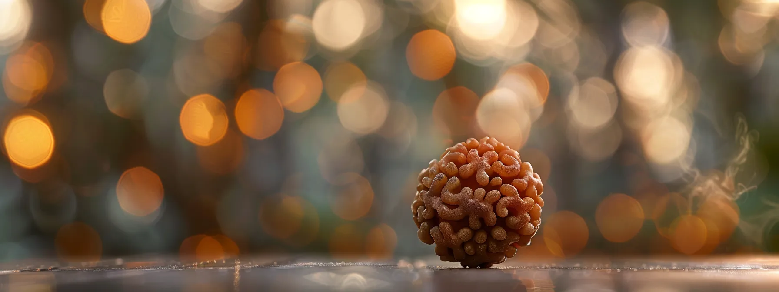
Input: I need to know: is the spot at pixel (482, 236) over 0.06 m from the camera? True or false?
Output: true
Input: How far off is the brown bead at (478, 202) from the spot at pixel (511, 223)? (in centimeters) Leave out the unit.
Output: 0.6
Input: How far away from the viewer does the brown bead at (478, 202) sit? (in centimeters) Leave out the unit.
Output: 11.1
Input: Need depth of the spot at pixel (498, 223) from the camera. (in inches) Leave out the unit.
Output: 4.4
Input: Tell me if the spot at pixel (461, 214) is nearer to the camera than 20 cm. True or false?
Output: true
